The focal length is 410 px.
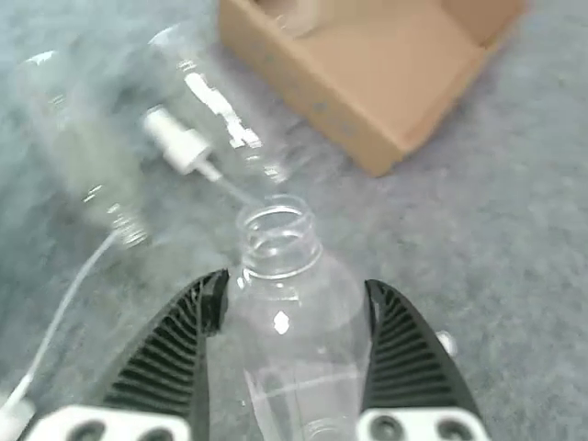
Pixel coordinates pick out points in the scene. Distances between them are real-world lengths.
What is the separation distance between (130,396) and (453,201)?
276 mm

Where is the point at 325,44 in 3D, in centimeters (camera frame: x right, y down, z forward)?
(1.7, -13.5, 31.6)

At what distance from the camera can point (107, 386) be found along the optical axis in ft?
0.278

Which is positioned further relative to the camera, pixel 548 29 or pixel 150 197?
pixel 548 29

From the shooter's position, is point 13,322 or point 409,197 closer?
point 13,322

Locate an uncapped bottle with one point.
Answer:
(276, 238)

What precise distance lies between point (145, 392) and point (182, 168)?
204 millimetres

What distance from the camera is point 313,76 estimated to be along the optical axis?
0.822 feet

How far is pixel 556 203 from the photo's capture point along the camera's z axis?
33.0 cm

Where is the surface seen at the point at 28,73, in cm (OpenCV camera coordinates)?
(-17.8, -9.6, 26.8)

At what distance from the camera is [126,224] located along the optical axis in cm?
25.8

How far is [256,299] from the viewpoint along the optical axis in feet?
0.425

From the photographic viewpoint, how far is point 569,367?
0.297 metres

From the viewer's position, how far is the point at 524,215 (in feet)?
1.053

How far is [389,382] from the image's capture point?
0.090 metres

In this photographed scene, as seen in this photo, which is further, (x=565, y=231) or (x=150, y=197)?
(x=565, y=231)

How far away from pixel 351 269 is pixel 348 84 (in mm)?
140

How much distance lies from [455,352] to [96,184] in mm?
259
